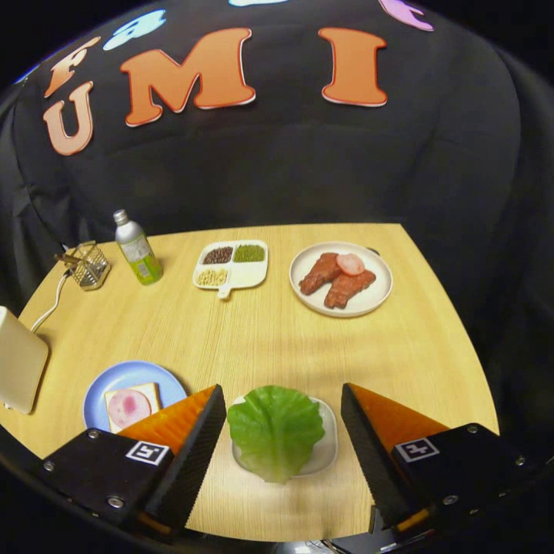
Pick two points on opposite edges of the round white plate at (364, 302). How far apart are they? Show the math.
Physical size ≈ 20.8 cm
Opposite edges: (289, 279), (392, 279)
Size in pixels = 392 − 289 = 103 px
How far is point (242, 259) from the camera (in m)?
0.568
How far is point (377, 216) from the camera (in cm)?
66.4
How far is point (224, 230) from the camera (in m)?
0.707
